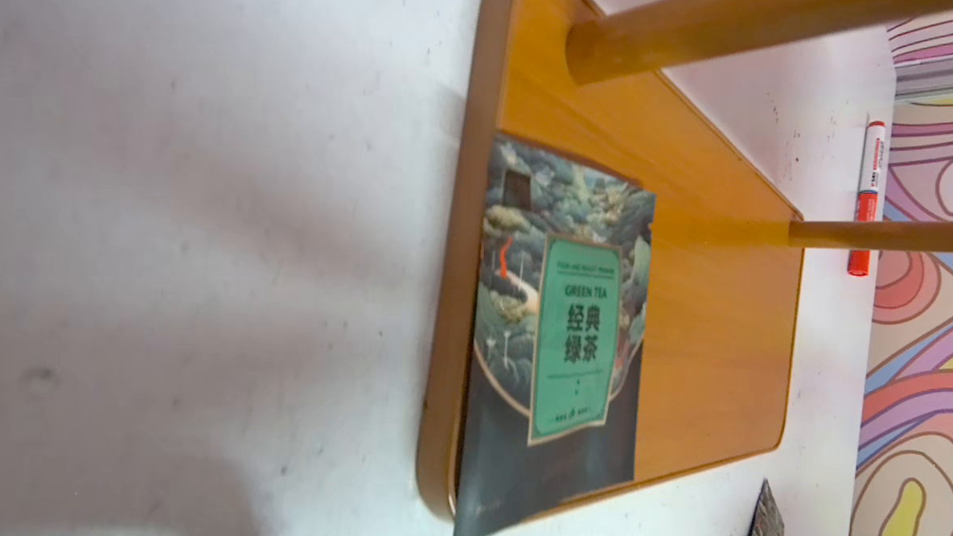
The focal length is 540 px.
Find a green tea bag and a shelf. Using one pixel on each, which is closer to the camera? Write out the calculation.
Green tea bag: pixel (558, 347), depth ~ 14.3 cm
Shelf: pixel (708, 312), depth ~ 23.2 cm
Compare the depths: 14.3 < 23.2
Closer to the camera: green tea bag
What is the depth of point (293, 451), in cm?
10.5
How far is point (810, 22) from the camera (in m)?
0.11
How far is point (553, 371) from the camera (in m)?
0.14
